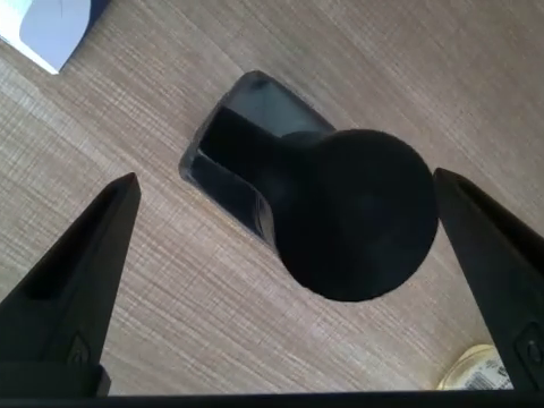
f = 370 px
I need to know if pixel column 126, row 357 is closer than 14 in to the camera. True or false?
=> true
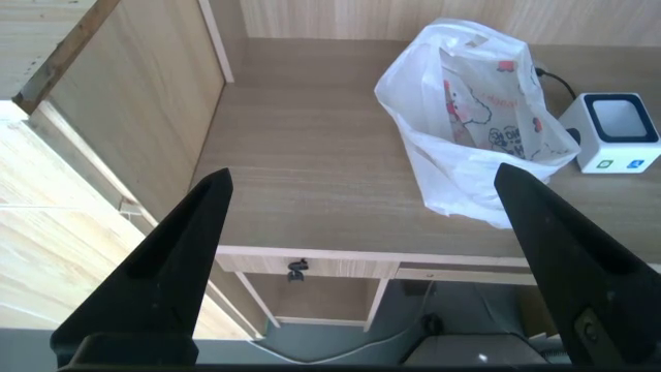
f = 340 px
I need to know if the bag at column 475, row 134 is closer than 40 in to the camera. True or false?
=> true
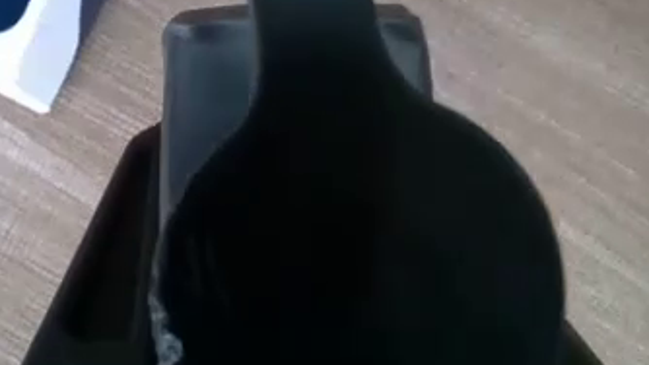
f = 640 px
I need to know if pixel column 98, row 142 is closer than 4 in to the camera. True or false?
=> false
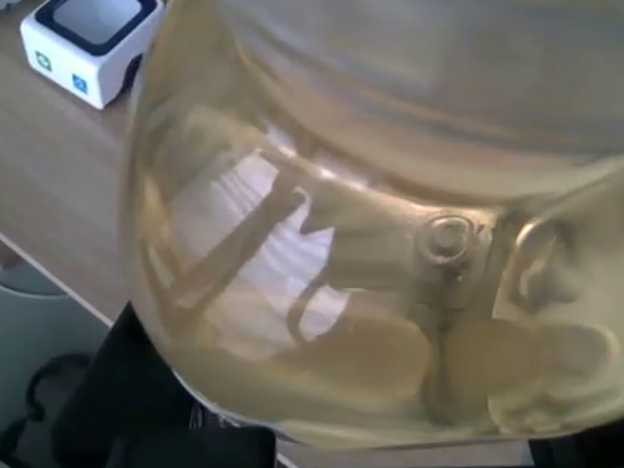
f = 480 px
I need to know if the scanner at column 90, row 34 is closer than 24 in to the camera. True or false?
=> true
